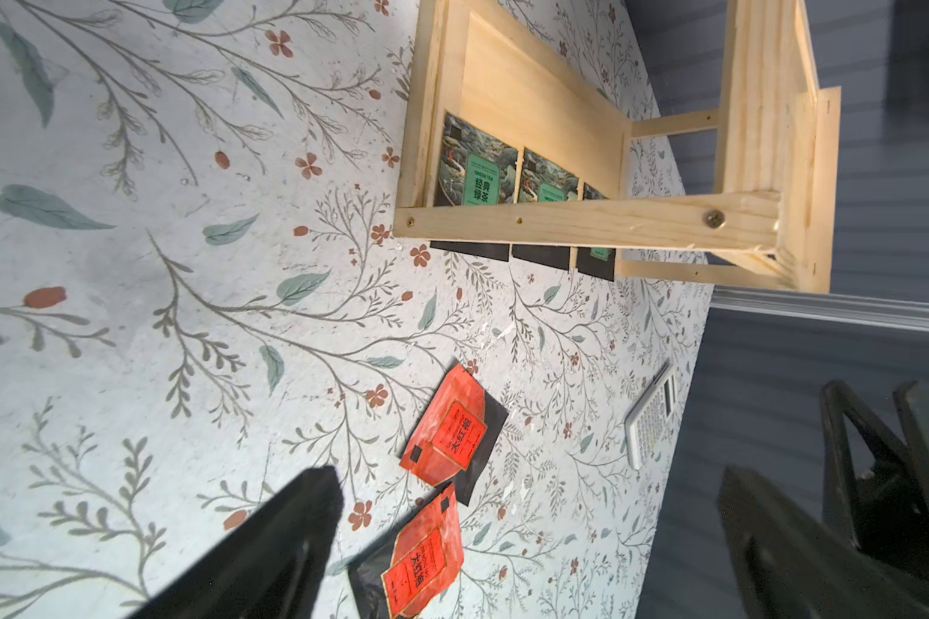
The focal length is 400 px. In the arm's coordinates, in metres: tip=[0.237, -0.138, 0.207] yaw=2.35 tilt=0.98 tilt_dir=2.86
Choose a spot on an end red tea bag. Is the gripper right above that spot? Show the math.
End red tea bag: at (459, 427)
Spot straight below the gripper: (235, 350)
Error right in the image ~ 0.150 m
Error up in the image ~ -0.090 m
Image right, in the arm's axes = (cos(yaw), sin(yaw)) = (cos(2.35), sin(2.35)) = (-0.703, 0.711)
Image up, in the arm's axes = (-sin(yaw), cos(yaw)) = (-0.711, -0.703)
Move = error right * image right + error up * image up = 0.150 * (-0.703, 0.711) + (-0.090) * (-0.711, -0.703) = (-0.041, 0.170) m
Target = tip + move = (0.237, -0.138) + (-0.041, 0.170) = (0.196, 0.032) m
Distance to move = sqrt((-0.041)**2 + 0.170**2) = 0.175 m
Lined up (within 0.02 m)? 0.175 >= 0.02, so no
